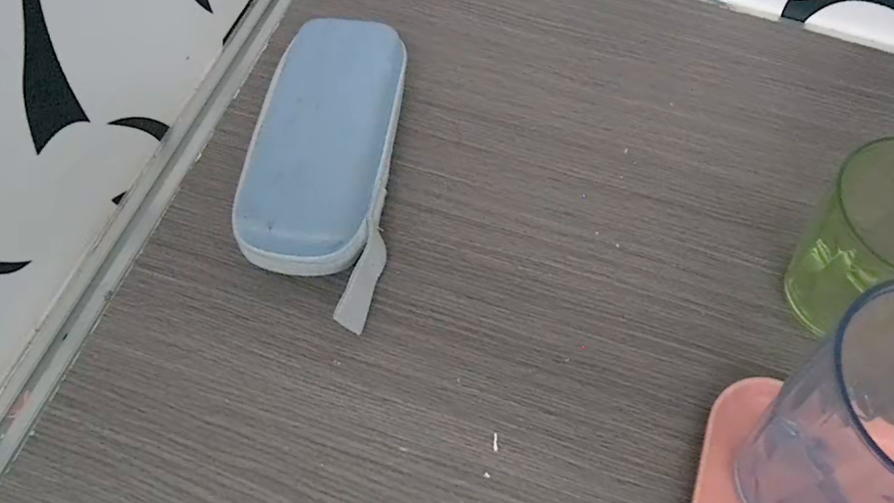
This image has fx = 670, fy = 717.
Q: Compared with 4.2 inches, is the blue case seen at <308, 202> narrower?
[a] No
[b] Yes
A: [b] Yes
Q: Right or left: which way would the blue case seen at <308, 202> need to move to be horizontally centred in the frame?
[a] right
[b] left
A: [a] right
